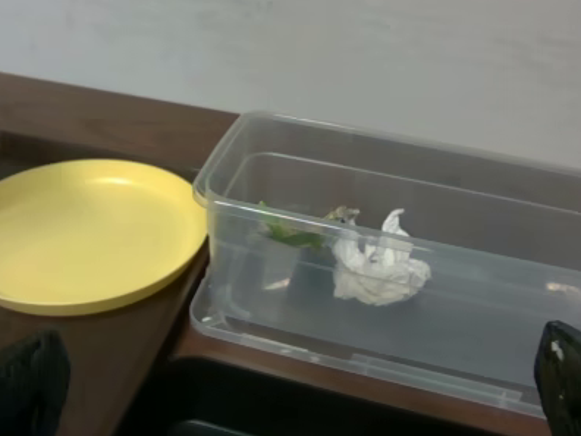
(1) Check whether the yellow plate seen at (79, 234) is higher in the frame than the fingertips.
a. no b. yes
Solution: b.
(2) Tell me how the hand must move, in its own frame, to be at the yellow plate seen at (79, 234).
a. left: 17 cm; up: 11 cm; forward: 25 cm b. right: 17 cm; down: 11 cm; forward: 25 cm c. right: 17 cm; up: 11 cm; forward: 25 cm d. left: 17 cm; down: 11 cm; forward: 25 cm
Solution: d.
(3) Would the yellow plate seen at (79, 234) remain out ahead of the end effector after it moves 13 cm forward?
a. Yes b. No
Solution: a.
